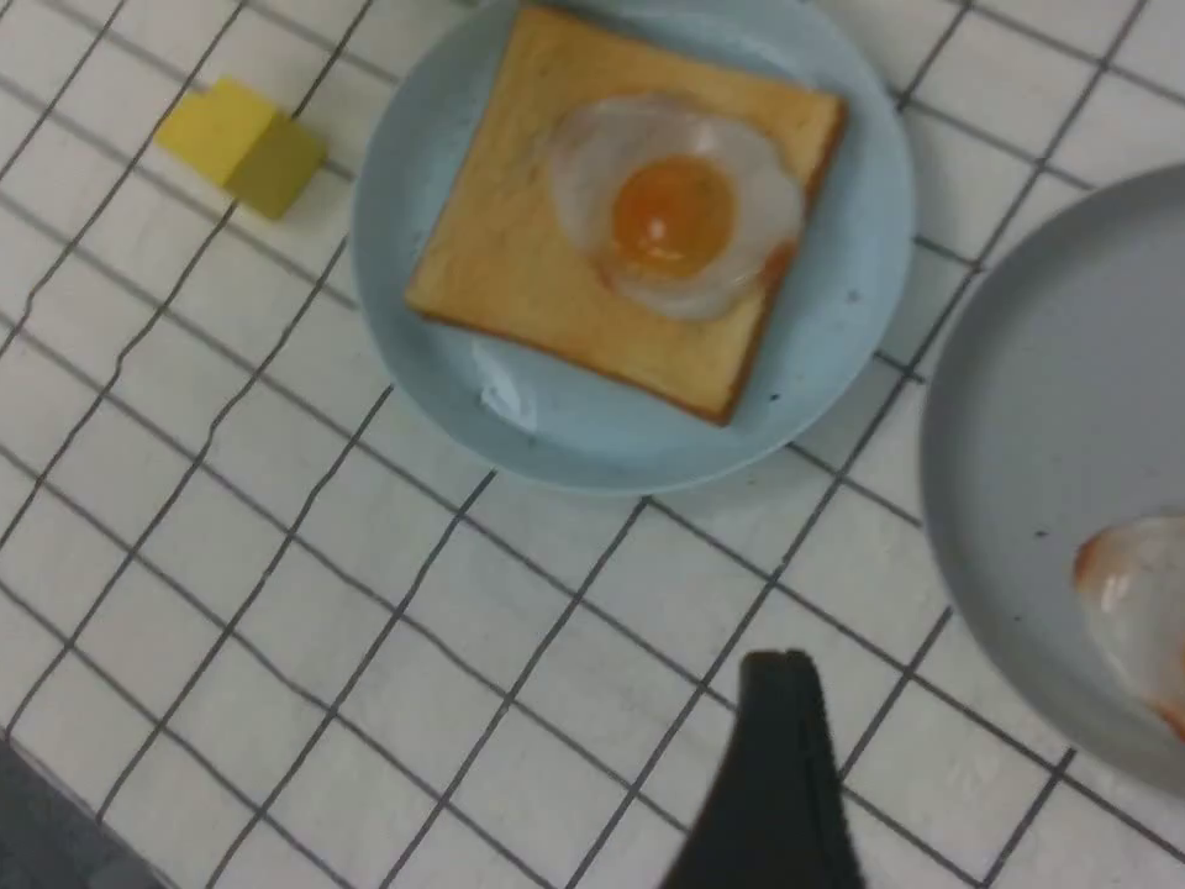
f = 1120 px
Would you mind estimating how wide the yellow block is?
=> 0.034 meters.
Distance of the yellow block from the lens?
=> 0.386 meters.
How far off is the yellow block at column 226, row 131 from the light-blue plate at column 554, row 424?
=> 0.152 meters.
